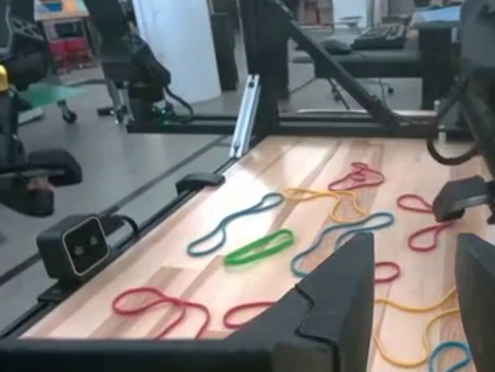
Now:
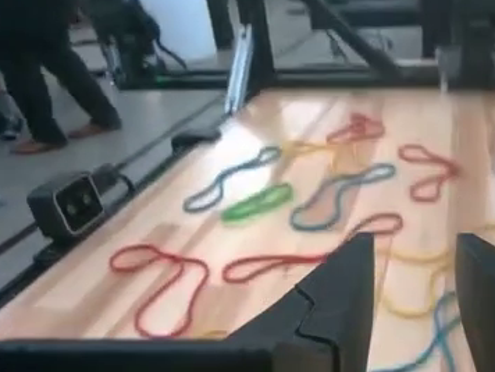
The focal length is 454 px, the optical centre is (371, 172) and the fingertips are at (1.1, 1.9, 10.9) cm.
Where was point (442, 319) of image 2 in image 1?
[437, 368]
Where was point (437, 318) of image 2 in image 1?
[432, 367]
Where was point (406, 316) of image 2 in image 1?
[402, 366]
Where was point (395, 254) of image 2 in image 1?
[392, 303]
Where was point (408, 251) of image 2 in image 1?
[404, 301]
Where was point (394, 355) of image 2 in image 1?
out of view
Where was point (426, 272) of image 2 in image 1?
[421, 321]
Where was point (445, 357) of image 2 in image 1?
out of view
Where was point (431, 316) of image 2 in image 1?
[426, 366]
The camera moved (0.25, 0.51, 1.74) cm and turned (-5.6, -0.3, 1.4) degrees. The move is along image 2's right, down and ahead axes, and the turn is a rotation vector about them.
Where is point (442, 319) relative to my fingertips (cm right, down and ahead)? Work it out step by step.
Match in image 1: (437, 368)
Lens distortion: small
Without the rotation = (437, 368) rotated by (5.6, 0.3, -1.4) degrees = (441, 316)
Disparity in y = 316 − 319 = -3 px, too small to triangulate
Depth ≈ 29.8 cm
Right of the camera = (x − centre x) × depth / focal length = (442 − 371) × 29.8 / 454 = 4.7 cm
Down from the camera = (y − centre y) × depth / focal length = (319 − 172) × 29.8 / 454 = 9.6 cm
From the fingertips = (right, down, depth) − fingertips = (4.7, 9.6, 29.8) − (1.1, 1.9, 10.9) = (3.6, 7.7, 18.9) cm
Would the fingertips close on that exact spot? no
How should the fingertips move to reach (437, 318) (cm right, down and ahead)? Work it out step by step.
Match in image 1: (432, 367)
Lens distortion: small
Without the rotation = (432, 367) rotated by (5.6, 0.3, -1.4) degrees = (436, 315)
Disparity in y = 315 − 318 = -3 px, too small to triangulate
Depth ≈ 30.0 cm
Right of the camera = (x − centre x) × depth / focal length = (437 − 371) × 30.0 / 454 = 4.4 cm
Down from the camera = (y − centre y) × depth / focal length = (318 − 172) × 30.0 / 454 = 9.6 cm
From the fingertips = (right, down, depth) − fingertips = (4.4, 9.6, 30.0) − (1.1, 1.9, 10.9) = (3.3, 7.7, 19.1) cm
Would the fingertips close on that exact spot? no
